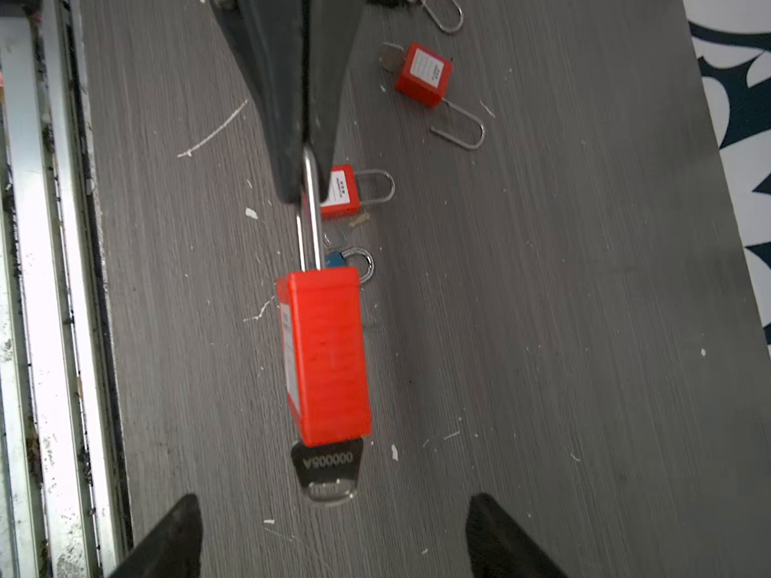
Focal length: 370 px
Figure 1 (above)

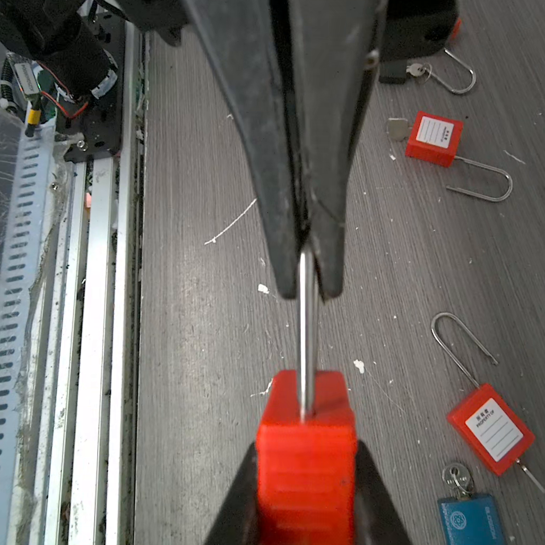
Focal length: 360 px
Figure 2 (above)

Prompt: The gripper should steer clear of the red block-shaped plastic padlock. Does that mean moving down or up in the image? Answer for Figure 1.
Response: down

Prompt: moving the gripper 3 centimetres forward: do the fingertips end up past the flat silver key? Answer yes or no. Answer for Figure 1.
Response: yes

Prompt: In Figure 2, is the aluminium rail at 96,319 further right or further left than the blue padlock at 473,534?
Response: left

